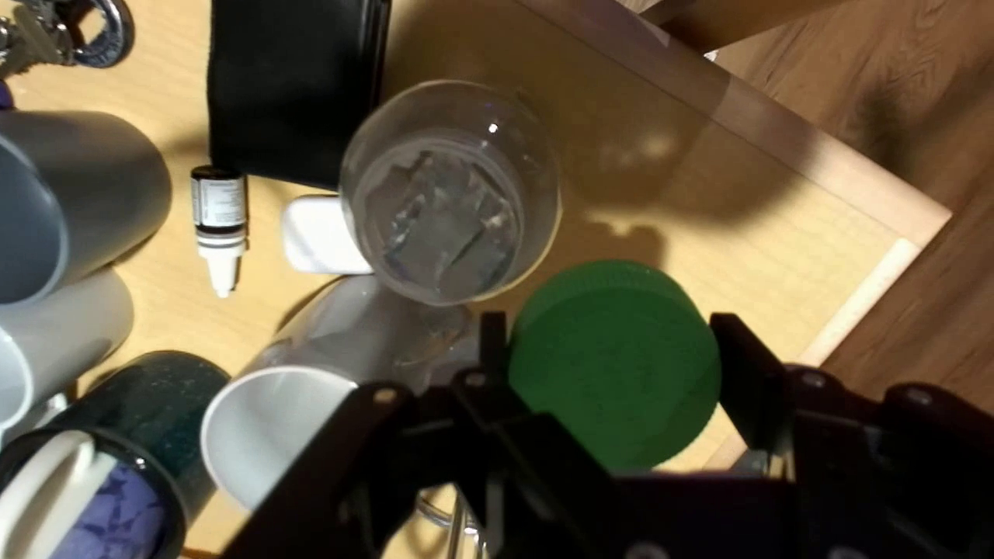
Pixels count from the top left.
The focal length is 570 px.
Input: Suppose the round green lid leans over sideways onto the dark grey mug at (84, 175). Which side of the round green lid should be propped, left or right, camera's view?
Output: Left
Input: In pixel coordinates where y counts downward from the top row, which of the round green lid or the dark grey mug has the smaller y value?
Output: The dark grey mug
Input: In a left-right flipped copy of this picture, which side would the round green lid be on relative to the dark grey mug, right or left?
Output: Left
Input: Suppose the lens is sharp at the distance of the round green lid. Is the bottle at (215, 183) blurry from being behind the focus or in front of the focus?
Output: Behind the focus
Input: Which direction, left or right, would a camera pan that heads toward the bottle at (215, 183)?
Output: Left
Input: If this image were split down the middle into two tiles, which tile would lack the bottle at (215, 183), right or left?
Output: Right
